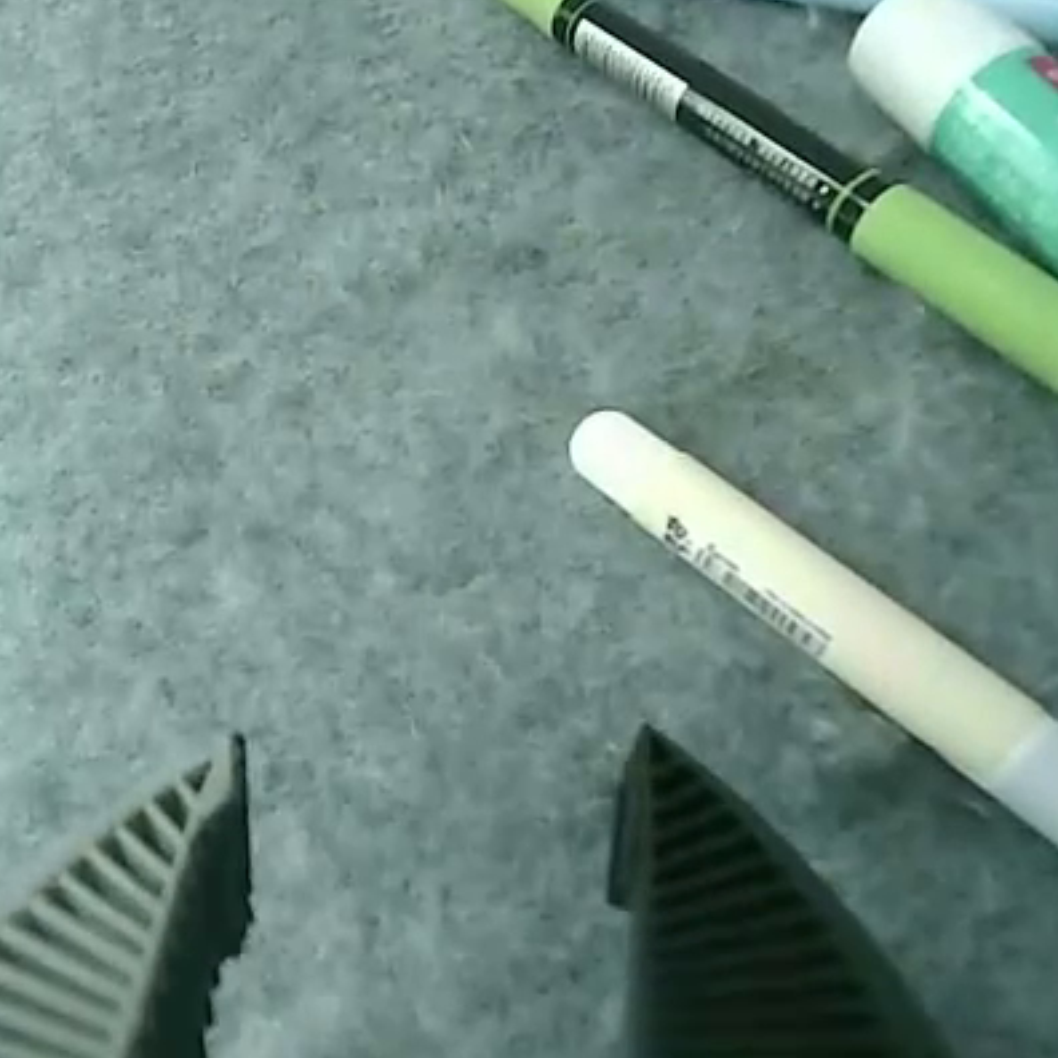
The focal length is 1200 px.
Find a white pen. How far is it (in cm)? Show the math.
Location: (1005, 744)
Edge pixels: (888, 714), (945, 640)
Apparent size = √((945 - 888)² + (714 - 640)²) = 93 px
Physical size ≈ 1.1 cm
Distance = focal length · physical size / apparent size = 1200 · 1.1 / 93 = 14.2 cm
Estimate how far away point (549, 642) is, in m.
0.166
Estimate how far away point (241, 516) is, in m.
0.189
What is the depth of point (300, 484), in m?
0.188
